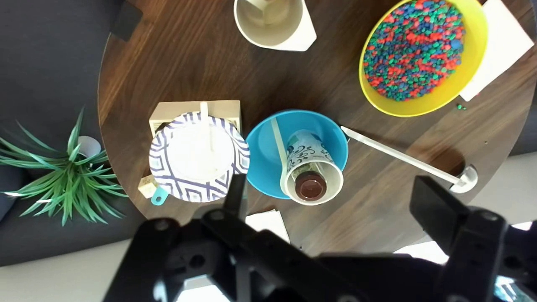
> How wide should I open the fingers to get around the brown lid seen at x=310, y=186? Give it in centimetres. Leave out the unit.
4.3
